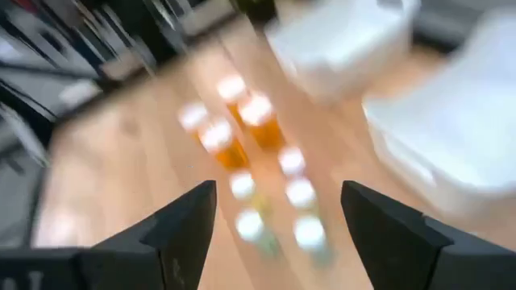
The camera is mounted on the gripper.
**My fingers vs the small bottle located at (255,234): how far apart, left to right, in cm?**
left: 1.4

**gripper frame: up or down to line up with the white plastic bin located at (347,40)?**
up

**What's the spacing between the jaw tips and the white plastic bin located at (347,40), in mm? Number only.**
430

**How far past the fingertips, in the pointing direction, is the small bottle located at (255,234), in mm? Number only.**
103

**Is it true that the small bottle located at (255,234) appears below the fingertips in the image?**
yes

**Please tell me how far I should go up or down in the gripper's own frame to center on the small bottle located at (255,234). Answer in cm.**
down: 10.8

